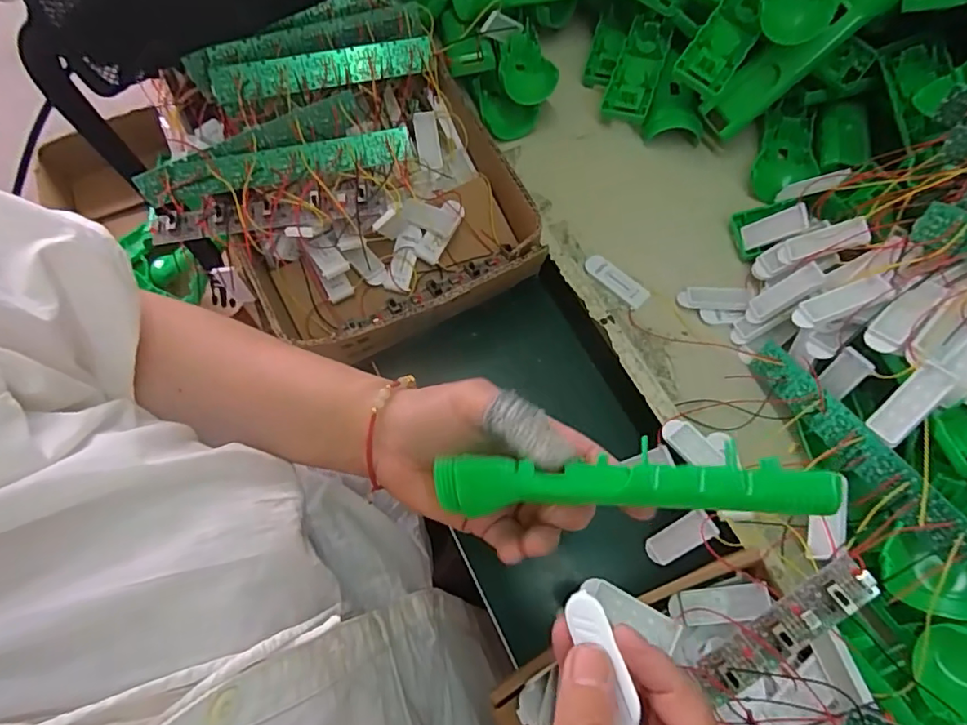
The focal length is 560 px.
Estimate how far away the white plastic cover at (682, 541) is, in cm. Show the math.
Edge pixels: (647, 556), (712, 520)
Real size ≈ 4.9 cm
Size in the image = √((712 − 647)² + (556 − 520)²) = 74 px
Depth = focal length × real size / size in the image = 560 × 4.9 / 74 = 37.1 cm
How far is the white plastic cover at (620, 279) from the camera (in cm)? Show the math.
Edge pixels: (588, 257), (644, 303)
Real size ≈ 5.7 cm
Size in the image = √((644 − 588)² + (303 − 257)²) = 72 px
Depth = focal length × real size / size in the image = 560 × 5.7 / 72 = 44.3 cm
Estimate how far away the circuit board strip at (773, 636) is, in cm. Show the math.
Edge pixels: (704, 691), (869, 571)
Real size ≈ 10.6 cm
Size in the image = √((869 − 704)² + (691 − 571)²) = 204 px
Depth = focal length × real size / size in the image = 560 × 10.6 / 204 = 29.1 cm
